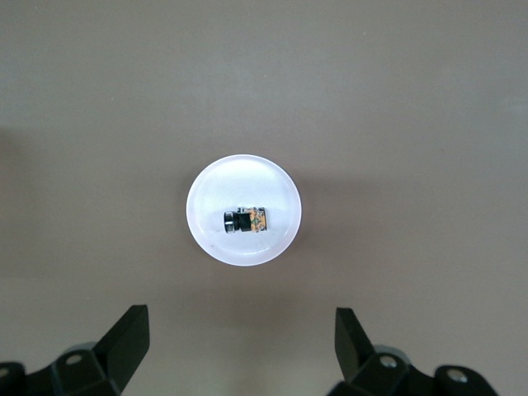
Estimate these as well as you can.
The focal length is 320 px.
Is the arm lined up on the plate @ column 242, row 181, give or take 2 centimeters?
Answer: no
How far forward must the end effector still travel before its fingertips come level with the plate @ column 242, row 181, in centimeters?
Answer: approximately 37 centimeters
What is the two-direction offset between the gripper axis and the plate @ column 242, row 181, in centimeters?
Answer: 2 centimeters to the left and 5 centimeters up
